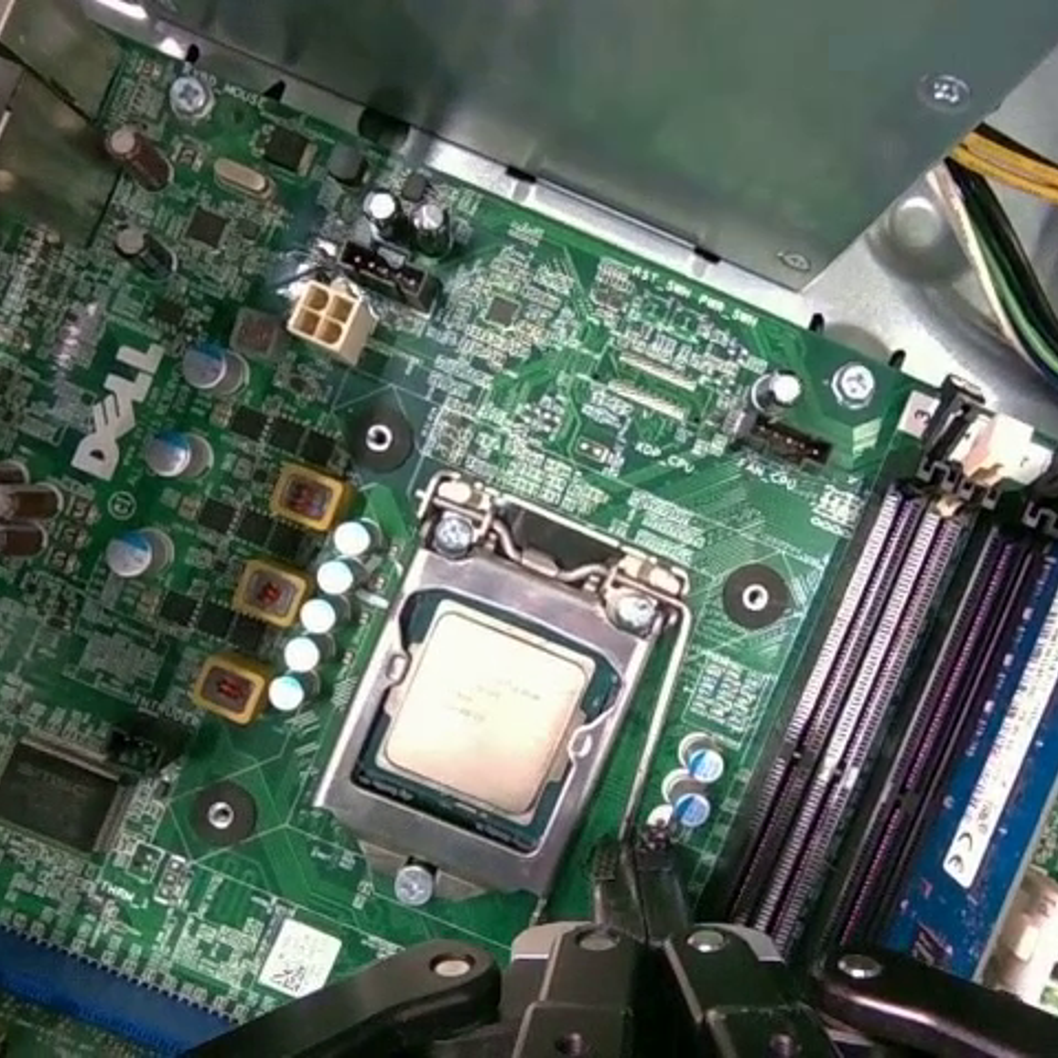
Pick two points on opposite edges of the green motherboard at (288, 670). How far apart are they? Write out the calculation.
Real size ≈ 15.9 cm
Endpoints: (154, 983), (493, 198)
Apparent size = √((493 - 154)² + (983 - 198)²) = 855 px
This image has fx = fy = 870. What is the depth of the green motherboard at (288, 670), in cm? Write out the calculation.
Distance = focal length · real size / apparent size = 870 · 15.9 / 855 = 16.2 cm
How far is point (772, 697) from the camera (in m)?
0.164
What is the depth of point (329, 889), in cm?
16.1
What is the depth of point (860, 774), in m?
0.161
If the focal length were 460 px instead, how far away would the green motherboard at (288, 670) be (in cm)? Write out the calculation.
Distance = focal length · real size / apparent size = 460 · 15.9 / 855 = 8.6 cm
